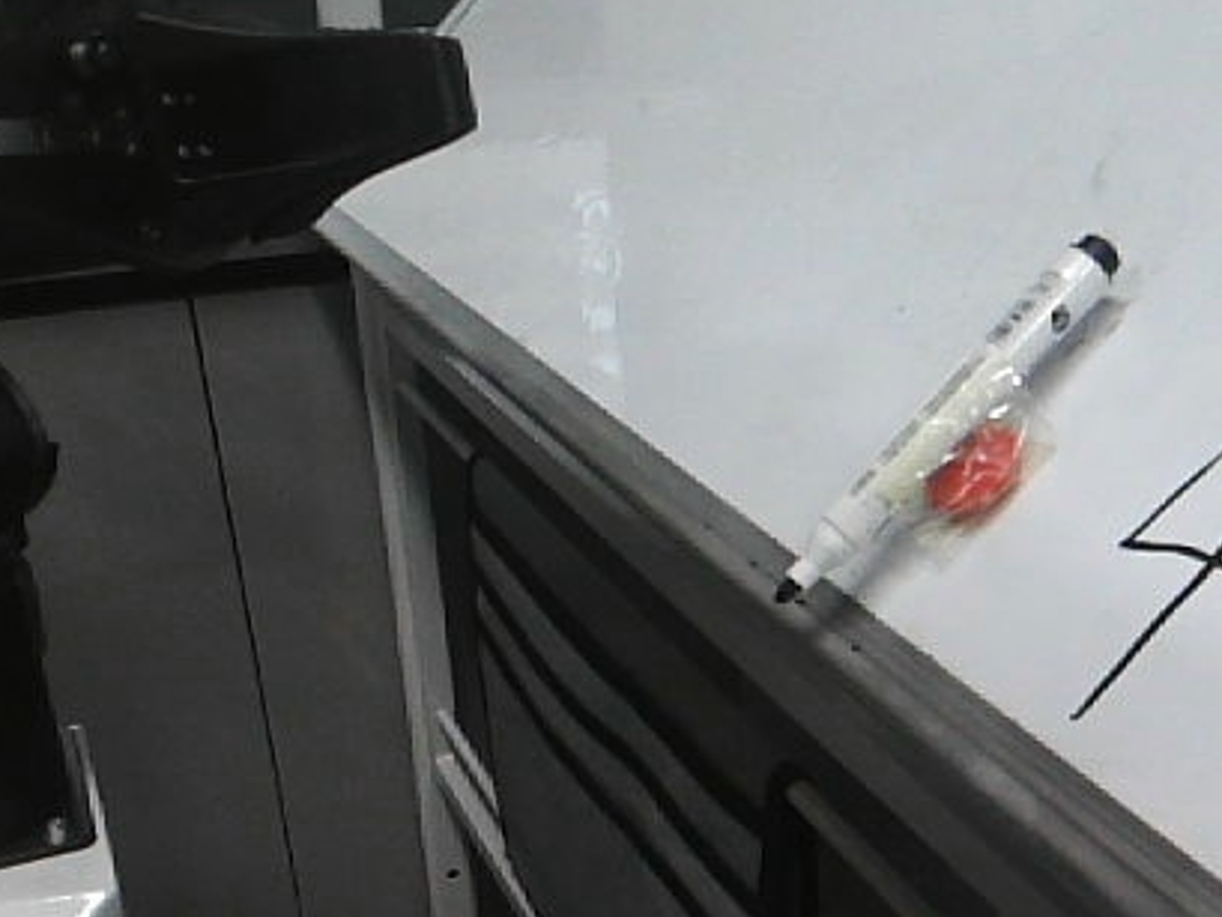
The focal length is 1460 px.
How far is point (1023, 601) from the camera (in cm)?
36.9
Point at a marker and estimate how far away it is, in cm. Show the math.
Pixel: (1077, 285)
Edges: (782, 602), (1110, 249)
Span in pixels = √((1110 - 782)² + (602 - 249)²) = 482 px
True span ≈ 12.8 cm
Distance = focal length · true span / span in pixels = 1460 · 12.8 / 482 = 38.8 cm
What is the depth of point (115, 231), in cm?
33.4
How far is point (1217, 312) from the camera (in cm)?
37.6
